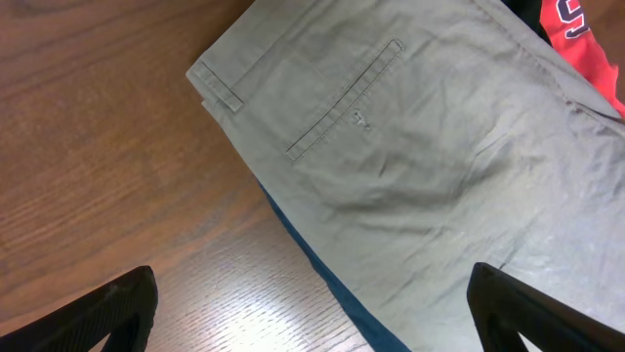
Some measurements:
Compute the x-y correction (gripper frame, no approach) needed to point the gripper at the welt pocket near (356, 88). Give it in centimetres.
3.9 centimetres to the right, then 2.5 centimetres up
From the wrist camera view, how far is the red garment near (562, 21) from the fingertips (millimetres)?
390 millimetres
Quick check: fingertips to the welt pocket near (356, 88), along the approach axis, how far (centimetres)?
20.8 centimetres
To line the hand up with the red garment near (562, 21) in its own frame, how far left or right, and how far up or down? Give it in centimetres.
25.5 centimetres to the right, then 8.1 centimetres up
